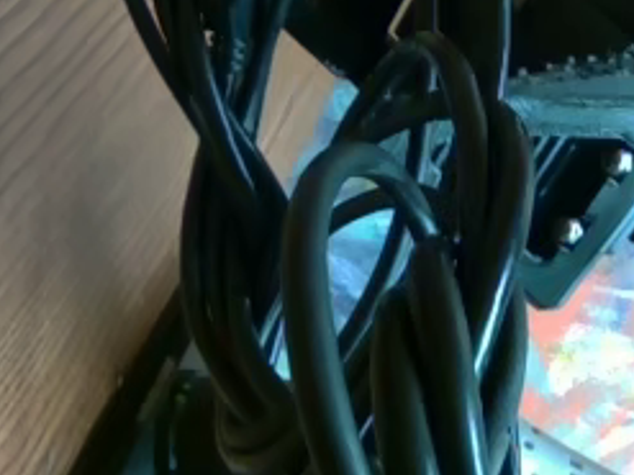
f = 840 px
the surface at (50, 88) depth (centimeters): 38.8
the surface at (134, 86) range from camera (centimeters): 46.1
point-to-point distance the surface at (617, 450)–the surface at (596, 175) (centimeters): 110.0
far object the surface at (42, 139) vs the surface at (596, 175): surface at (42, 139)
the surface at (617, 450) depth value (centimeters): 117.8
measured distance the surface at (42, 139) to the surface at (50, 88) (centimeters): 2.3
est. distance the surface at (134, 86) to the surface at (24, 252) (centimeters): 12.7
